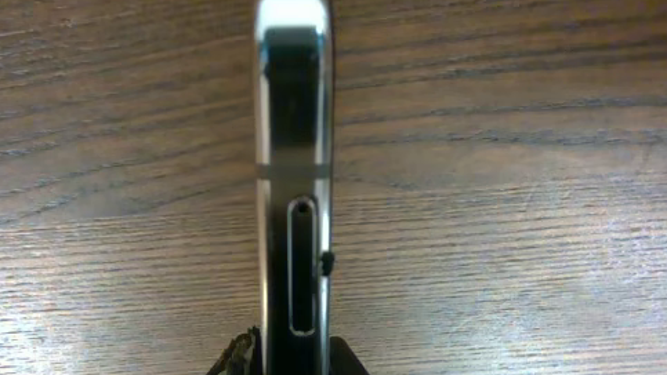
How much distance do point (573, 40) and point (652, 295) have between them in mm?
83

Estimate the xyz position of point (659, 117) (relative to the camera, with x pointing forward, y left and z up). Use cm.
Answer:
(12.4, -8.5, 1.8)

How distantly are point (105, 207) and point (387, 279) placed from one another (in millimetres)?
81

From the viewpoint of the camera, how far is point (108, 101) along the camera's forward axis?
107 mm

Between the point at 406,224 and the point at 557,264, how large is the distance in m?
0.047

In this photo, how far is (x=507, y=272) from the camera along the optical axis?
0.134 metres

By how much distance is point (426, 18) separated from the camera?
110 millimetres

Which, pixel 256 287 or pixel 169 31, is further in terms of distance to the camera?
pixel 256 287

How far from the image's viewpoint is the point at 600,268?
13.7cm

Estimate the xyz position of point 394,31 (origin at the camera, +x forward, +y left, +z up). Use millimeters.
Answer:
(110, -14, 37)

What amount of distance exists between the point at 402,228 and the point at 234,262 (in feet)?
0.158

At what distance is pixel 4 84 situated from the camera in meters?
0.103

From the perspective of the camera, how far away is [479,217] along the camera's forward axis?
0.127 m

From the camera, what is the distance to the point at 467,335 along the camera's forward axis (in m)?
0.140

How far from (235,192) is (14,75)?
0.198ft

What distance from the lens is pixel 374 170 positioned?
120 mm

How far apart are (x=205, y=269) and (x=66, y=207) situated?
4.0 centimetres

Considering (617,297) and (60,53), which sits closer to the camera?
(60,53)

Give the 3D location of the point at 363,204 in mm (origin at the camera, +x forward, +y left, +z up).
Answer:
(123, -8, -5)

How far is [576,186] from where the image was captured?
0.418 ft

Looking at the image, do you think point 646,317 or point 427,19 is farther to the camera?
point 646,317
